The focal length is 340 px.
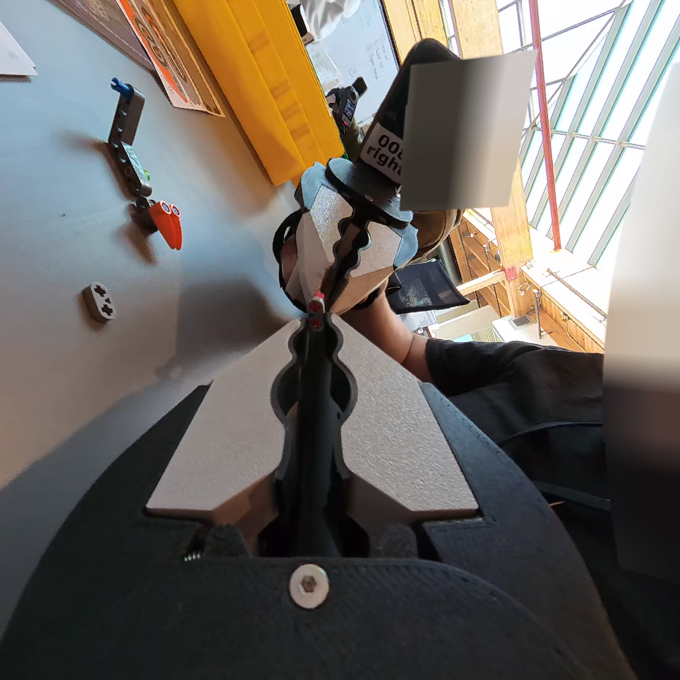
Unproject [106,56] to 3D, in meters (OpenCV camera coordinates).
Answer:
(-0.143, -0.172, 0.202)

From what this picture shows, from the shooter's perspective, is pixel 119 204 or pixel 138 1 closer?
pixel 119 204

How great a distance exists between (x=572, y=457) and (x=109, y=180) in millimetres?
393

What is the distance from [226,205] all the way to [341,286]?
17.6cm

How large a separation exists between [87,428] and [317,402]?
83mm

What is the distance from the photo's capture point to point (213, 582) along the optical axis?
0.048 m

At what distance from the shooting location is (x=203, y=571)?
0.050 metres

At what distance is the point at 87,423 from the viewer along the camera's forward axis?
10.8 centimetres

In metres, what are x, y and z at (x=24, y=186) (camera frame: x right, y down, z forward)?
(-0.116, -0.056, 0.119)

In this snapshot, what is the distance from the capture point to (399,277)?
1.391 m

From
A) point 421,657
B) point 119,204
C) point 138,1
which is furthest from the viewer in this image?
point 138,1

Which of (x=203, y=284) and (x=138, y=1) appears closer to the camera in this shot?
(x=203, y=284)

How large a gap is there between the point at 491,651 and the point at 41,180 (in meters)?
0.189

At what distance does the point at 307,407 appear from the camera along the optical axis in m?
0.144

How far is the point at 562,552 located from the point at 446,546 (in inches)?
0.76

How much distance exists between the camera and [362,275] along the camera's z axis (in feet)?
0.602

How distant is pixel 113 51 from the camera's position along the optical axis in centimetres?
21.2

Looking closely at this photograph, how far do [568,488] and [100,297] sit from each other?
13.61 inches

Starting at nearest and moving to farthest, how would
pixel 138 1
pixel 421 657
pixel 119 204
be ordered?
pixel 421 657, pixel 119 204, pixel 138 1

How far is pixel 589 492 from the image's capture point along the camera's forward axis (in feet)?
0.926

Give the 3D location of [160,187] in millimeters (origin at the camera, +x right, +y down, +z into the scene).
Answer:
(-111, -94, 205)

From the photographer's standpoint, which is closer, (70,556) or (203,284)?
(70,556)

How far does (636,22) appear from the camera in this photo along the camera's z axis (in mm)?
5090
